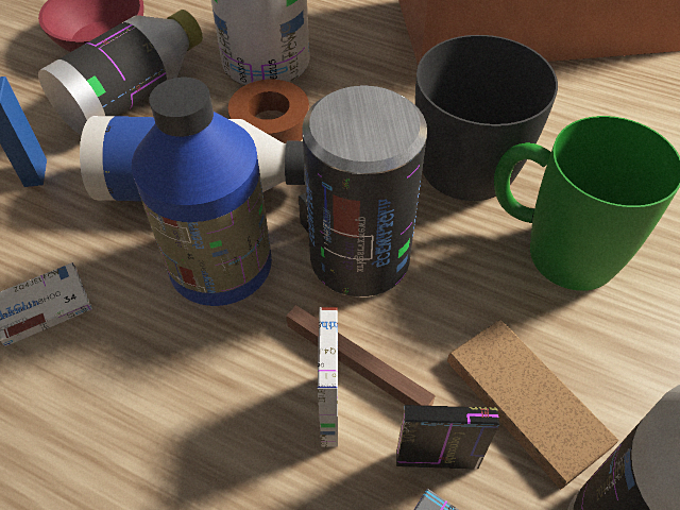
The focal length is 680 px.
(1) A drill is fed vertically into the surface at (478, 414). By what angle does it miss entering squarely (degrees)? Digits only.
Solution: 0
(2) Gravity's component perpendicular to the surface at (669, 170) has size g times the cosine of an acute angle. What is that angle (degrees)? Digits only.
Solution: 90
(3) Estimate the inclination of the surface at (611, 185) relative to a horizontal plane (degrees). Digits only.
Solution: 85
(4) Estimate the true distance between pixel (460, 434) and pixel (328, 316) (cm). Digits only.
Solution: 8.6
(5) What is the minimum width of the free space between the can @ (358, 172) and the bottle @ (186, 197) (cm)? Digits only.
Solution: 2.6
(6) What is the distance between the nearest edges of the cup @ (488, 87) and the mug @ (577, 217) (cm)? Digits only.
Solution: 0.7
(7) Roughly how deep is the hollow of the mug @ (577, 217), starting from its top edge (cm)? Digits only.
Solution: 8.8
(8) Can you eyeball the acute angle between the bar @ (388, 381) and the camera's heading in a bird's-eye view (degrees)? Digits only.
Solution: 53
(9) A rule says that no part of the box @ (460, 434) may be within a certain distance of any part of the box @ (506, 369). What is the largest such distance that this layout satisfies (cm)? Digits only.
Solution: 2.3
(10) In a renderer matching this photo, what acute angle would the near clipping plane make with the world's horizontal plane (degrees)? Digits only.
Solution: 37
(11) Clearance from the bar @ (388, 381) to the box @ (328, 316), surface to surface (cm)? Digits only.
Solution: 0.8
